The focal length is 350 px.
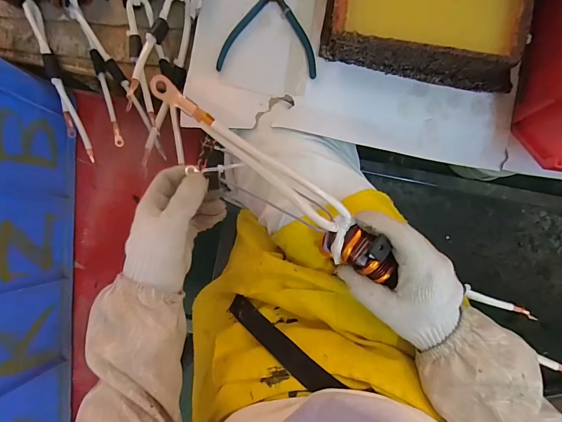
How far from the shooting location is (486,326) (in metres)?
0.33

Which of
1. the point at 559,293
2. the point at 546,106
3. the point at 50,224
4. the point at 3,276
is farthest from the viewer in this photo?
the point at 559,293

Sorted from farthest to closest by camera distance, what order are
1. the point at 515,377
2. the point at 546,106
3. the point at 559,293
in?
the point at 559,293, the point at 546,106, the point at 515,377

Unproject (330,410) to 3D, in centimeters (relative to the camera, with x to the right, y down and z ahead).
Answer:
(3.8, 15.4, 27.3)

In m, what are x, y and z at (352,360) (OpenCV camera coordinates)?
(0.070, 0.146, 0.346)

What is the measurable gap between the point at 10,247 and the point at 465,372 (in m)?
0.53

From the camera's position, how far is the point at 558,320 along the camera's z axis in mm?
1136

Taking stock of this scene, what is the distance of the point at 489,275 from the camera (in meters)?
1.19

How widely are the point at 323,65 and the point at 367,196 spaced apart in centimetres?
17.7

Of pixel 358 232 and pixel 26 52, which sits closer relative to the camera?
pixel 358 232

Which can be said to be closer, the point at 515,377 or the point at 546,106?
the point at 515,377

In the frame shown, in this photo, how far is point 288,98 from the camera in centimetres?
44.8

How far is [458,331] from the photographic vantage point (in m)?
0.32

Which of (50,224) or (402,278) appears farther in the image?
(50,224)

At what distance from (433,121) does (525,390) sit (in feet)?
0.97

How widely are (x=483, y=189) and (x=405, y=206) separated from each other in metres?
0.24

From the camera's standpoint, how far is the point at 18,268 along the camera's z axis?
1.482 feet

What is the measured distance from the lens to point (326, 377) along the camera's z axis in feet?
1.11

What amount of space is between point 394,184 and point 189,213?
1018 mm

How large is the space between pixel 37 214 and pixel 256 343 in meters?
0.36

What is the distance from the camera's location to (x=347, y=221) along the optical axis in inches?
13.16

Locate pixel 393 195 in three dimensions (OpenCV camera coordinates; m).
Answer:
(0.385, -0.054, 1.217)

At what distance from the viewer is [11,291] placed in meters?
0.44
